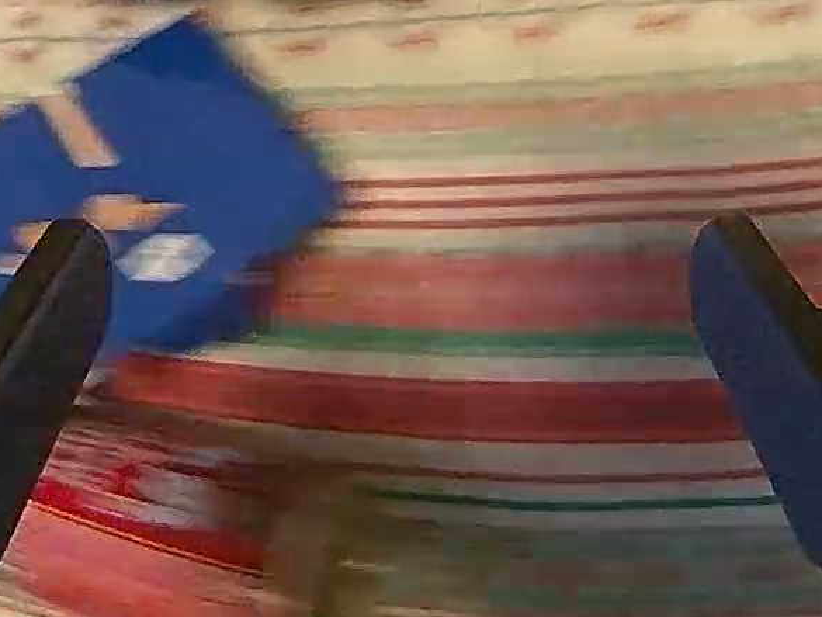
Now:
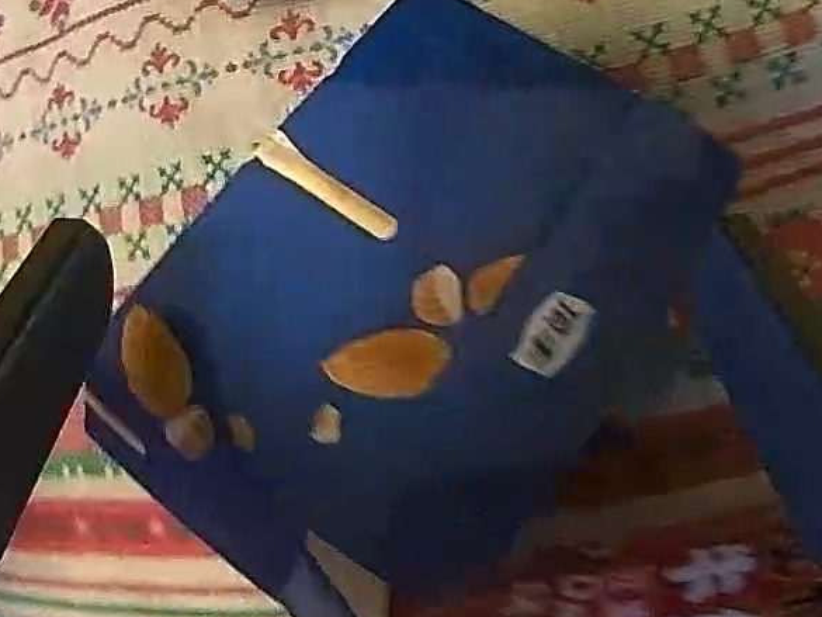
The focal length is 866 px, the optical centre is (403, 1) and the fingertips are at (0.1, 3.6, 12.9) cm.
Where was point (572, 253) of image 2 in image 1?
[200, 216]
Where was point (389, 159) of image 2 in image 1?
[122, 126]
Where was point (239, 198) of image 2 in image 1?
[19, 118]
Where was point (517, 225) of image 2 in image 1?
[184, 191]
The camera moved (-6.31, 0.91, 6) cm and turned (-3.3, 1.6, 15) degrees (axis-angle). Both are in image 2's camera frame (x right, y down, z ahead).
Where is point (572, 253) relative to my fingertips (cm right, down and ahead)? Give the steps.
Same point in image 1: (200, 216)
Lens distortion: small
Without the rotation = (200, 216) rotated by (3.3, -1.6, -15) degrees = (233, 213)
Parallax in x = 233 - 572 = -339 px
Pixels from centre = 233 - 403 = -170 px
Depth = (focal length · move right - pixels from centre · move ahead) / parallax = (866 · (-6.31) - (-170) · 6) / (-339) = (-5464.46 - (-1020)) / (-339) = -4444.46 / (-339) = 13.1 cm
Right of the camera ≈ 2.7 cm
Down from the camera ≈ 4.0 cm
From the fingertips = (right, down, depth) - fingertips = (2.7, 4.0, 13.1) - (0.1, 3.6, 12.9) = (2.6, 0.4, 0.2) cm
Between the fingers? maybe
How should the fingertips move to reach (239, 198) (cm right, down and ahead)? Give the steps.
Same point in image 1: (19, 118)
Lens distortion: too large to triangulate
Depth by eye ≈ 13.6 cm
Right of the camera ≈ -2.7 cm
Down from the camera ≈ 3.2 cm
From the fingertips = (right, down, depth) - fingertips = (-2.7, 3.2, 13.6) - (0.1, 3.6, 12.9) = (-2.8, -0.4, 0.7) cm
Between the fingers? maybe
